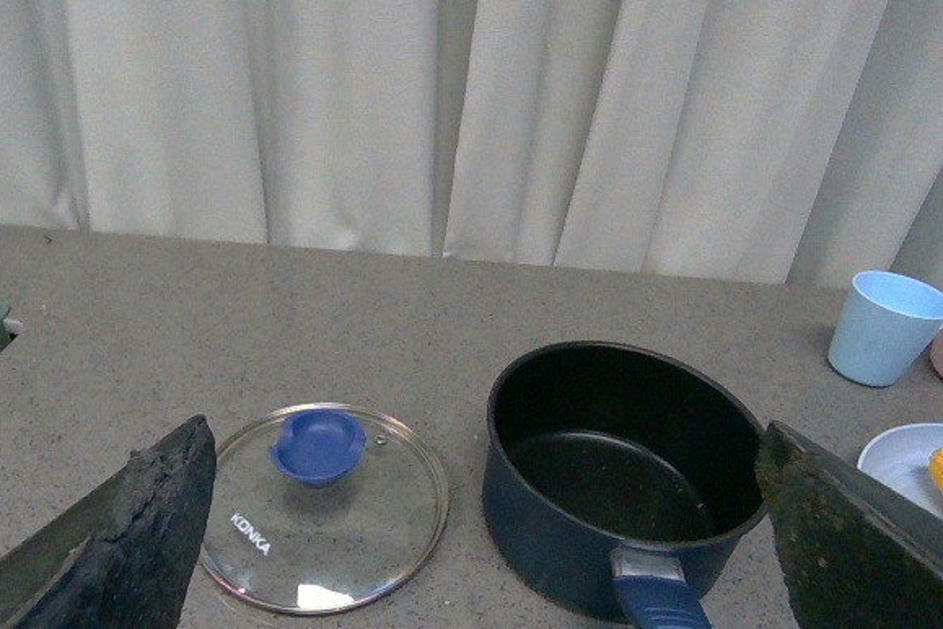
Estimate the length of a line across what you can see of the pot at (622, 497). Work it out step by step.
Physical size ≈ 14.5 cm
Opposite edges: (482, 496), (739, 537)
Size in the image = √((739 - 482)² + (537 - 496)²) = 260 px
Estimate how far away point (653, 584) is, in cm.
30.8
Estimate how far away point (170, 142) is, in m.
0.67
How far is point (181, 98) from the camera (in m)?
0.65
